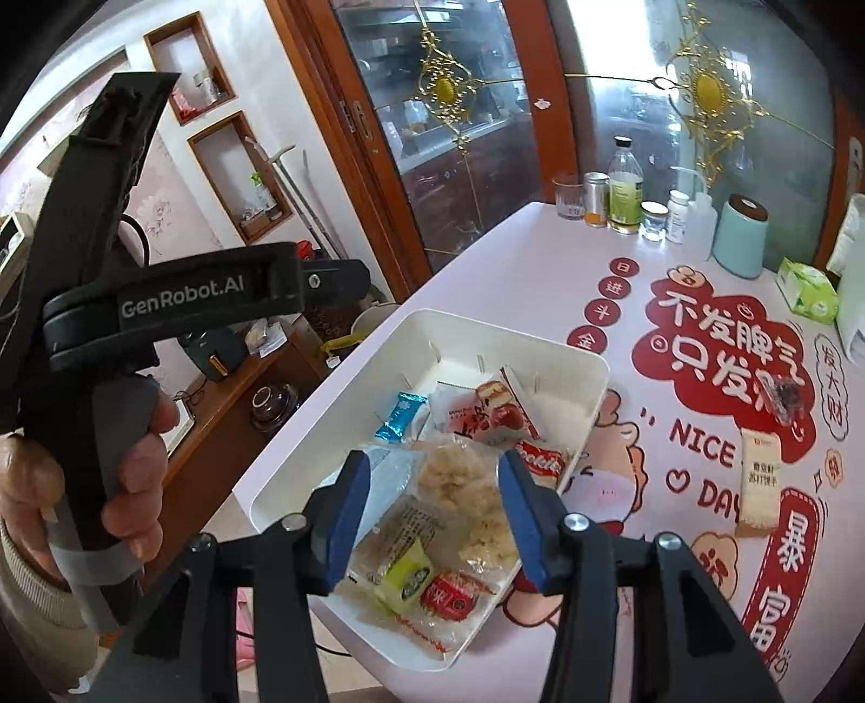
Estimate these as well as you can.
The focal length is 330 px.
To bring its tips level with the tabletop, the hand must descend 8.5 in.
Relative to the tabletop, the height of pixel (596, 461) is 0.0 in.
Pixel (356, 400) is 2.5 in above the tabletop.
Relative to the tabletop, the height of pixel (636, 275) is 0.0 in.
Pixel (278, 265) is 12.0 in above the tabletop.
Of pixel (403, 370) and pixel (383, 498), pixel (383, 498) is higher.
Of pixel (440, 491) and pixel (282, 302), pixel (282, 302) is higher.
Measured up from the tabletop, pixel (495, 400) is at 2.3 in.
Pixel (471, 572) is 0.9 in above the tabletop.
